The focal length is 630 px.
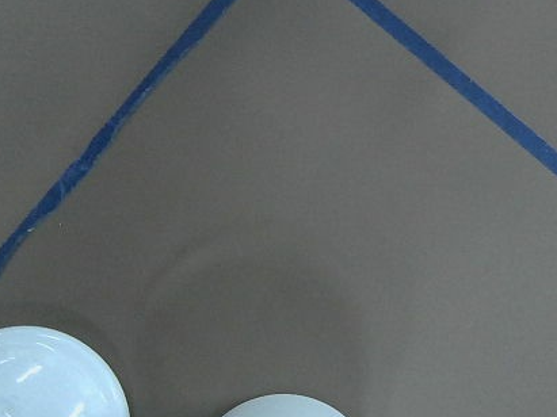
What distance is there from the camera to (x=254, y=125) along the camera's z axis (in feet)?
1.102

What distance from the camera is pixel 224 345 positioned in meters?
0.334

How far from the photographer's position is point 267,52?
1.104 feet

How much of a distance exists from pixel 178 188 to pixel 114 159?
37mm

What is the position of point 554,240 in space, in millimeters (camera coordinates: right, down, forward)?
(145, 16, 318)

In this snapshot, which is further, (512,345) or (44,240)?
(44,240)

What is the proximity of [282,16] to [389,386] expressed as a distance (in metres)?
0.202

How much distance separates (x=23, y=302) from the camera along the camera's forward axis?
0.346m

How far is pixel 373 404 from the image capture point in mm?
325

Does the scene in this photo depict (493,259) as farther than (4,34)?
No

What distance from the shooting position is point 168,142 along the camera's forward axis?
0.340 meters

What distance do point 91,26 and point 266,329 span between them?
0.603 feet

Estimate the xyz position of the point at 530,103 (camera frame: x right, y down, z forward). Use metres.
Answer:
(0.132, -0.055, 0.322)

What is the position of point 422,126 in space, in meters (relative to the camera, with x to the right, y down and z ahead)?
(0.075, -0.043, 0.327)

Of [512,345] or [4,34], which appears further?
[4,34]

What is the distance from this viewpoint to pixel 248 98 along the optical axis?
0.337m

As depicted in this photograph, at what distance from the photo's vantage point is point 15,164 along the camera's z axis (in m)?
0.347

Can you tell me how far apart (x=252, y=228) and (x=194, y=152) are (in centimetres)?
5.0

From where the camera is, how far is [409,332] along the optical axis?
324mm

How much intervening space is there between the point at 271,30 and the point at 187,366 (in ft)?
0.598

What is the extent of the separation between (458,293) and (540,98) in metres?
0.111
